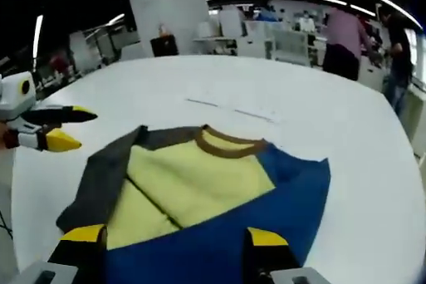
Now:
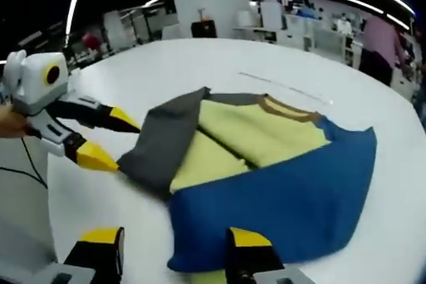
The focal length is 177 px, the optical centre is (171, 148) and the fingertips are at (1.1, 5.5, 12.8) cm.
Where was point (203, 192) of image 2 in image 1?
[125, 257]
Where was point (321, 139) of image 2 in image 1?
[263, 181]
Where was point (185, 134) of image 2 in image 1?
[114, 186]
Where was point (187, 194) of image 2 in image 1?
[112, 257]
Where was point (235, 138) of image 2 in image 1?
[162, 190]
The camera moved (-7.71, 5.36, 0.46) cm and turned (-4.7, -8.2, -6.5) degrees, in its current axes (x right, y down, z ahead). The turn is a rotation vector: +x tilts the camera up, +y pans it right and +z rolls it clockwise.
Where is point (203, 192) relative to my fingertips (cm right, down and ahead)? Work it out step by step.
In image 1: (125, 257)
Lens distortion: too large to triangulate
Depth by eye: about 16.6 cm
Right of the camera: about 3.2 cm
Down from the camera: about 4.3 cm
From the fingertips = (right, down, depth) - fingertips = (3.2, 4.3, 16.6) - (1.1, 5.5, 12.8) = (2.1, -1.2, 3.8) cm
If I closed now, would that point be between the fingertips? no
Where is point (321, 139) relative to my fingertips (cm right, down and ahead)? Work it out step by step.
In image 1: (263, 181)
Lens distortion: too large to triangulate
Depth by eye: about 15.9 cm
Right of the camera: about 18.6 cm
Down from the camera: about -1.1 cm
From the fingertips = (right, down, depth) - fingertips = (18.6, -1.1, 15.9) - (1.1, 5.5, 12.8) = (17.5, -6.6, 3.1) cm
If I closed now, would that point be between the fingertips? no
